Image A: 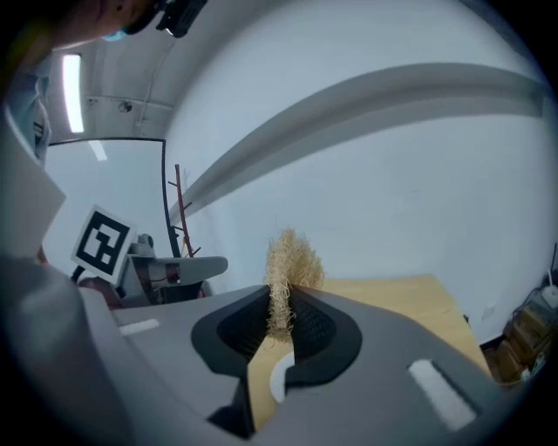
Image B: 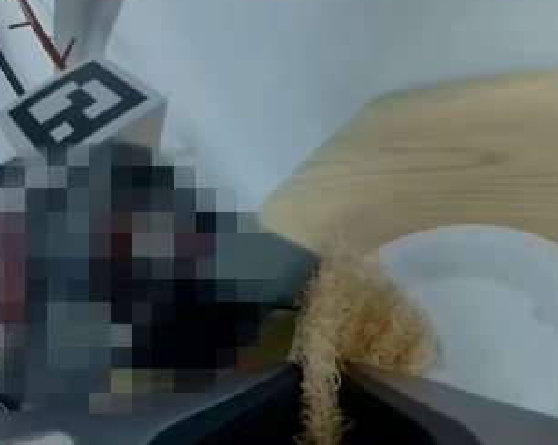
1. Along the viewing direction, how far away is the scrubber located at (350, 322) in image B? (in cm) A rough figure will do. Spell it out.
ten centimetres
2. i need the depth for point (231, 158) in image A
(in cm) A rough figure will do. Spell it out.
seventy-one centimetres
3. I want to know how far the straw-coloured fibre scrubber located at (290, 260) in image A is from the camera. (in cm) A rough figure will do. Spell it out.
eleven centimetres
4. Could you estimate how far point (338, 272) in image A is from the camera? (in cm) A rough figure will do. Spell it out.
fifty-three centimetres
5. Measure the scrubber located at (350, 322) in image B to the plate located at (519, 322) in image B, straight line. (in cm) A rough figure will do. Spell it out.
seven centimetres
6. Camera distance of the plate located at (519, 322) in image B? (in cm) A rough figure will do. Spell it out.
eight centimetres
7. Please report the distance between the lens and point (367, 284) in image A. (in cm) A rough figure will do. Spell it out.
forty-three centimetres
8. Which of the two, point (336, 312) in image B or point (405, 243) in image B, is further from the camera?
point (405, 243) in image B
